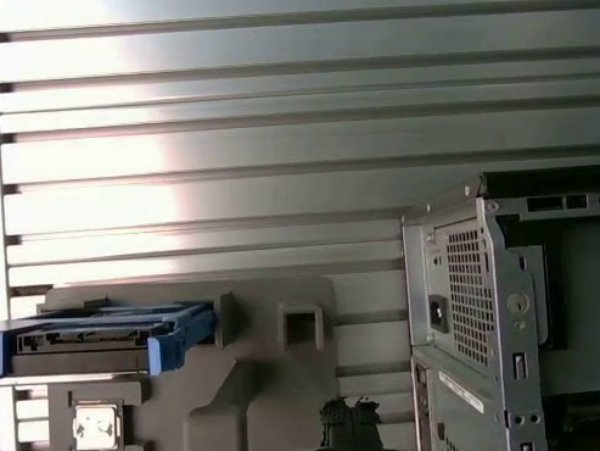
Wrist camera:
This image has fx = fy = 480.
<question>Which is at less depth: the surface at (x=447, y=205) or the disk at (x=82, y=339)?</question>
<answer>the disk at (x=82, y=339)</answer>
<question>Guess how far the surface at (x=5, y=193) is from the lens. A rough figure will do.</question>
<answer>382 mm</answer>
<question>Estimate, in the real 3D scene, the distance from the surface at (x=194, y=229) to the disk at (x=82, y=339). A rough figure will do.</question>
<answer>166 mm</answer>
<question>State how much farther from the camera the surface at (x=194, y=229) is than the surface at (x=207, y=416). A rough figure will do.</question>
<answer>151 mm</answer>
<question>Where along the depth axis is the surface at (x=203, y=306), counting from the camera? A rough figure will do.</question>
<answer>319 mm</answer>
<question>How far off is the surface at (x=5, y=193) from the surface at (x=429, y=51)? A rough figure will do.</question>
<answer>353 mm</answer>
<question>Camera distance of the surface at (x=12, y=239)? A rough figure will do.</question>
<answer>379 mm</answer>
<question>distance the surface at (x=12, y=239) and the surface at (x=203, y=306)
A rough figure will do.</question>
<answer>177 mm</answer>
